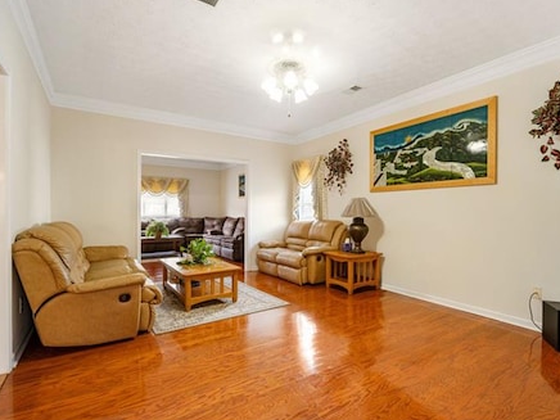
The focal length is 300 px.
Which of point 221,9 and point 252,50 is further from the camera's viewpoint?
point 252,50

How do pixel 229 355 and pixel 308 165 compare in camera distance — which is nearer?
pixel 229 355

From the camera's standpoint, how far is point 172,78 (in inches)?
143

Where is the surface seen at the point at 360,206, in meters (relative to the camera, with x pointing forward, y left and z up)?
(4.42, -1.21, 0.05)

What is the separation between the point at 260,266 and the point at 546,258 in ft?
13.5

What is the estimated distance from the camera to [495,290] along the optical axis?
3106 mm

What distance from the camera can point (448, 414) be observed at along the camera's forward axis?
1630 mm

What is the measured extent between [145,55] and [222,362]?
9.92 ft

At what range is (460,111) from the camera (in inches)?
135

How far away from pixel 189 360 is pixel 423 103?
3959 millimetres

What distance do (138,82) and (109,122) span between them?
1.14m

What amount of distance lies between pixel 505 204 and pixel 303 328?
247cm

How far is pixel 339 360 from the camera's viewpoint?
2.26m

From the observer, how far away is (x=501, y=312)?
3046 millimetres

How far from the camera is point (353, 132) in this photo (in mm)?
4916

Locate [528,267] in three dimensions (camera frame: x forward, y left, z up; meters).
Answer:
(2.87, -2.49, -0.58)

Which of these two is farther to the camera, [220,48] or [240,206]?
[240,206]

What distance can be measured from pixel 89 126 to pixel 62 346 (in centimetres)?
320

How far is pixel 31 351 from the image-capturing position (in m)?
2.44

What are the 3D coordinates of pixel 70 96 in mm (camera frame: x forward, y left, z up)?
(4216, 2902, 1555)

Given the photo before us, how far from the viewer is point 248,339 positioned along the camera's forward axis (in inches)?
104

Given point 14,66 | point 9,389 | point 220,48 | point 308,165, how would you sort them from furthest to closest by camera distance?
1. point 308,165
2. point 220,48
3. point 14,66
4. point 9,389

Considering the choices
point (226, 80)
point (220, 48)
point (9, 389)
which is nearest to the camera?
point (9, 389)
